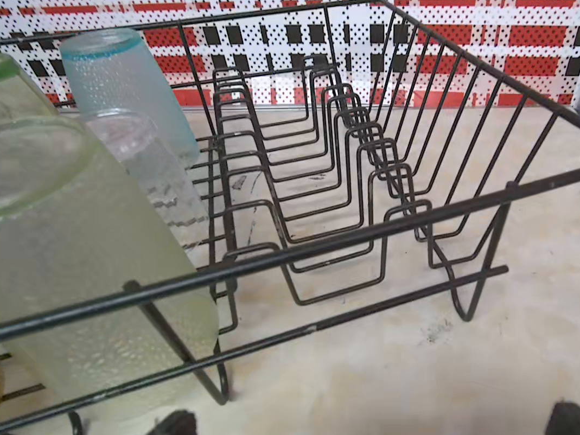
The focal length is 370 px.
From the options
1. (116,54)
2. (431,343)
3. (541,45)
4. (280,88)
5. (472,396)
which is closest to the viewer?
(472,396)

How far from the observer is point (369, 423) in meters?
0.185

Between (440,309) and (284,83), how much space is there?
0.405 meters

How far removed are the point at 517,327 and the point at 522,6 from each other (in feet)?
1.247

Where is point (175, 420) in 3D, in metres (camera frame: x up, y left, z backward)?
(-0.044, 0.025, -0.091)

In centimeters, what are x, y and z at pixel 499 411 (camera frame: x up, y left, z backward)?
(-9.7, -11.1, -17.2)

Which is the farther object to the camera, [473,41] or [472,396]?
[473,41]

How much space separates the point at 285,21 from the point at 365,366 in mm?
426

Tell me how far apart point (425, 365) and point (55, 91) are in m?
0.641

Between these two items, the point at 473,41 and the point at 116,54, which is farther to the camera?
the point at 473,41

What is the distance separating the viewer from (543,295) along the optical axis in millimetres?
214

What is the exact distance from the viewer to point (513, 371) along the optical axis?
0.605ft

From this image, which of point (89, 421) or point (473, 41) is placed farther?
point (473, 41)

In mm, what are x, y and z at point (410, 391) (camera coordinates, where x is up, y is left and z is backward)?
(-91, -68, -191)

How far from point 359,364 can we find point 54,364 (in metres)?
0.142

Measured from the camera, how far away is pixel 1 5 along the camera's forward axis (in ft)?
1.843

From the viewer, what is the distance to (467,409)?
0.177 metres

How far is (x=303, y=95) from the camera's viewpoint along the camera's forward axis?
0.518m

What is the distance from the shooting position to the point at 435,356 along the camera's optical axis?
202mm

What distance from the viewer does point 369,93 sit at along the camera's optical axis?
1.671 feet

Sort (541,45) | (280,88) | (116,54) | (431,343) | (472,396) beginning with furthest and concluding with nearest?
(280,88), (541,45), (116,54), (431,343), (472,396)

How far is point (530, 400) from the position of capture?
17.1 cm

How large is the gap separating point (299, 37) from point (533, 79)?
1.025ft
